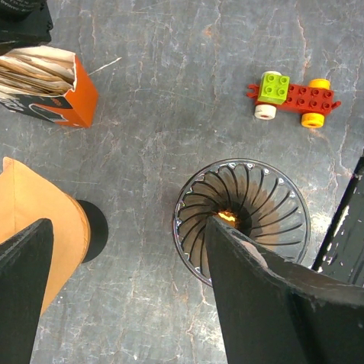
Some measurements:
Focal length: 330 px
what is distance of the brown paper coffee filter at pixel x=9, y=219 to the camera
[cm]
26.4 centimeters

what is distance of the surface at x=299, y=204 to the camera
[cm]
28.4 centimeters

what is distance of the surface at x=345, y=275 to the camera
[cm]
47.3 centimeters

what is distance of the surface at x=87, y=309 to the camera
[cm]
45.1 centimeters

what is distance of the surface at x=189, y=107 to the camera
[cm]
48.8 centimeters

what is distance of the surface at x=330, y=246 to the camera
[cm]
47.6 centimeters

